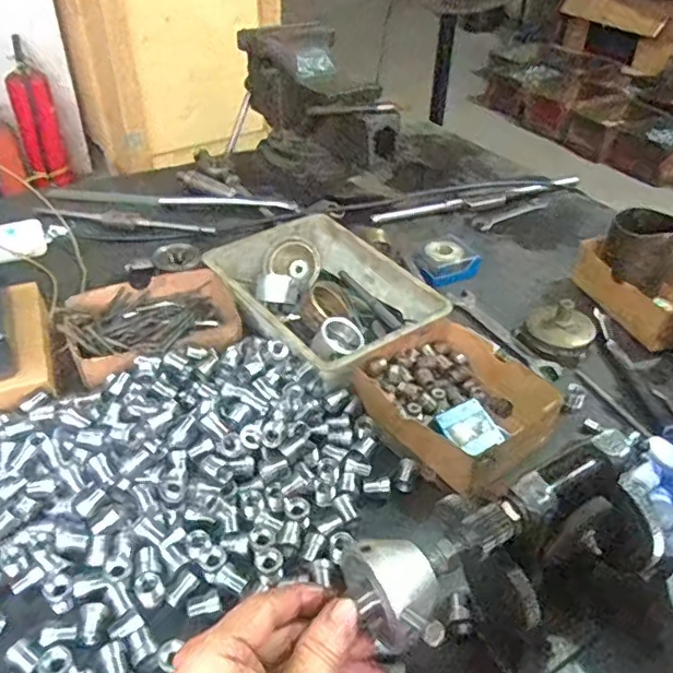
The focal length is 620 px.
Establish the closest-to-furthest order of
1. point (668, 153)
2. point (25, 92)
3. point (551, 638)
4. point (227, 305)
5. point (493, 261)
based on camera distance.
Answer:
point (551, 638) < point (227, 305) < point (493, 261) < point (25, 92) < point (668, 153)

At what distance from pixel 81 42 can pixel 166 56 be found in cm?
30.3

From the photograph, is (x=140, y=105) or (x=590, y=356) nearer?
(x=590, y=356)

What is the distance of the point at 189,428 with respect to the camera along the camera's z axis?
538 mm

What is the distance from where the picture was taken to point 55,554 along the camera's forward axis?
0.479 metres

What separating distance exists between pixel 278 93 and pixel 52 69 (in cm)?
145.6

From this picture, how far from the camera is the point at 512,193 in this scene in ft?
3.282

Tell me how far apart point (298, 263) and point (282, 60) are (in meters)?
0.437

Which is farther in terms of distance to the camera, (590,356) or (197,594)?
(590,356)

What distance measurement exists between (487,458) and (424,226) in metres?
0.502

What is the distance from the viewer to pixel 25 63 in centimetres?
205.5

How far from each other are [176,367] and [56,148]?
1943mm

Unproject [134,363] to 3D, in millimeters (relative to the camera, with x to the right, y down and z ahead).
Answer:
(-194, 26, 599)

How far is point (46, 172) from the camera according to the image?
223.1 cm

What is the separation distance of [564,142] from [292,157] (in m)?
2.039

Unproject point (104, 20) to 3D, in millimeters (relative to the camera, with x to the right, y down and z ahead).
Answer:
(-700, -954, 1880)

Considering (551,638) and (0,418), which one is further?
(0,418)

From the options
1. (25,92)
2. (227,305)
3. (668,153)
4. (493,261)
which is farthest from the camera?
(668,153)

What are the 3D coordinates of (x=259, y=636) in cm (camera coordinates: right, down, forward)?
(-3.5, 13.5, 28.0)

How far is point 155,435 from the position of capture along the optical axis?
0.529 m

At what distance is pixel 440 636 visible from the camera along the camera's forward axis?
0.877 ft

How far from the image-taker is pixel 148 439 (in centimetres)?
52.4

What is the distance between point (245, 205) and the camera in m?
0.937
